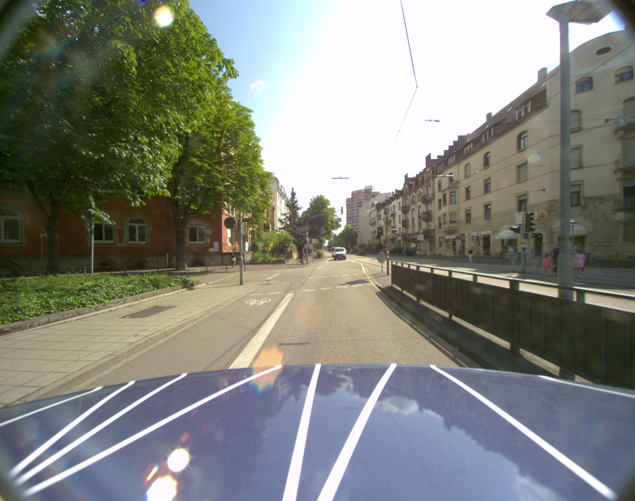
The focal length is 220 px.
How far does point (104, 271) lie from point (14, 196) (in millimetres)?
6513

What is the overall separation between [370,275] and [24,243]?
883 inches

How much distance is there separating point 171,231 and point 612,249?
38.8 meters

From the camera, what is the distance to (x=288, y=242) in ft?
95.1

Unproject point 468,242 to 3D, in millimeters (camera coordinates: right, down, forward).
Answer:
(22467, -1580, 33386)

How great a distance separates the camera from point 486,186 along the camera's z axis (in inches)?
1181

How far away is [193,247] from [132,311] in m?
15.6

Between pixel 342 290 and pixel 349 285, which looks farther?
pixel 349 285

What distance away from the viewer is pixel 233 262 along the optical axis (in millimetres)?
19087

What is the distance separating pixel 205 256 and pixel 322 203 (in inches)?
1043

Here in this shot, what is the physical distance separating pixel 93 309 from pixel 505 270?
2072cm

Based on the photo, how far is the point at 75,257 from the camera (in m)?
16.2

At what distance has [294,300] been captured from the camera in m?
7.77

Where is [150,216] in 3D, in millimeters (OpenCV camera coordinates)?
(-14308, -3071, 18953)

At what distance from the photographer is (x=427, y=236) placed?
44297 millimetres

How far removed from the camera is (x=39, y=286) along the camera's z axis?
264 inches

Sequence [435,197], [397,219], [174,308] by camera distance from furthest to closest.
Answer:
[397,219]
[435,197]
[174,308]

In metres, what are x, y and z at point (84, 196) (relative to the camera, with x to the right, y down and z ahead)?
(-6.32, -1.52, 6.02)

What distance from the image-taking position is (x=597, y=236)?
65.8 feet

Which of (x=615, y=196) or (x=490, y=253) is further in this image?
(x=490, y=253)

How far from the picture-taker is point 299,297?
8.24 m

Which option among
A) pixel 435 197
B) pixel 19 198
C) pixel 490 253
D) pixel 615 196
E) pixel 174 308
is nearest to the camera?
pixel 174 308

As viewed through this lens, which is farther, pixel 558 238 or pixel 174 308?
pixel 558 238
